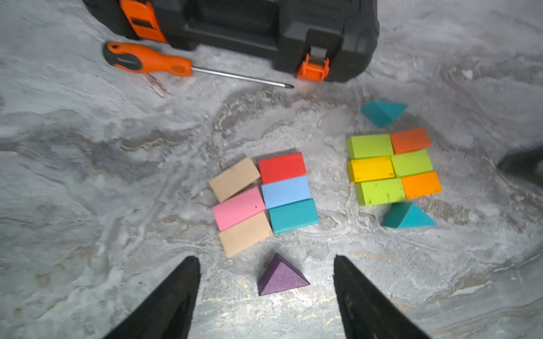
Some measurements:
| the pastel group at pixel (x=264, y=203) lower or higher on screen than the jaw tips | higher |
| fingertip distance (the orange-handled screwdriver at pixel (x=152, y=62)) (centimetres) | 27.7 |
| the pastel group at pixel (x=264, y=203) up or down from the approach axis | down |
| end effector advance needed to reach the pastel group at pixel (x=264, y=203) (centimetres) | 13.0 |
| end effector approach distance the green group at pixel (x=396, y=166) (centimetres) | 17.0 |
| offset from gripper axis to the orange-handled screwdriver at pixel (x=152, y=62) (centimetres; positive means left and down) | [15.1, -8.3] |
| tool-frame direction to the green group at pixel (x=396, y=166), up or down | down |
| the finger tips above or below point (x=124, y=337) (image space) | above |
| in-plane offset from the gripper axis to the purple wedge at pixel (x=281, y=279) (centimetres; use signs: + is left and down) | [-1.6, 11.7] |
